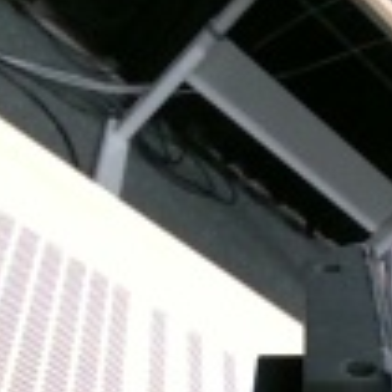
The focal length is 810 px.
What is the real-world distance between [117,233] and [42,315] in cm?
9.9

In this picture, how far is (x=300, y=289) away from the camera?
2.261 m

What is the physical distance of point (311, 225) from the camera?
8.638 feet

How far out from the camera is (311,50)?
7.105ft

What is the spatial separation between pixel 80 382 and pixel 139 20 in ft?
6.771

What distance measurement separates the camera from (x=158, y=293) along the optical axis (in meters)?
0.429

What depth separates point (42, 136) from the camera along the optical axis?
1936 mm

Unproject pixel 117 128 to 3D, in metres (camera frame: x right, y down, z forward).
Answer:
(-0.185, -0.165, 2.106)

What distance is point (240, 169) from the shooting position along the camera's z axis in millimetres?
2561

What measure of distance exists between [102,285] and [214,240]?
1727mm

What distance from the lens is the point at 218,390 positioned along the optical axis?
40.0 centimetres

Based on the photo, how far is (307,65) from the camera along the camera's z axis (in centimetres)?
218.6

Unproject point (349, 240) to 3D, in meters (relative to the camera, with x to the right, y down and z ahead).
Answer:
(0.510, 0.148, 2.638)

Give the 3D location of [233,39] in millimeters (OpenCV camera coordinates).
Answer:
(108, -411, 2188)

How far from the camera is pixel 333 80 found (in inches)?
86.58

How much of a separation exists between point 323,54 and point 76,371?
192.2 cm
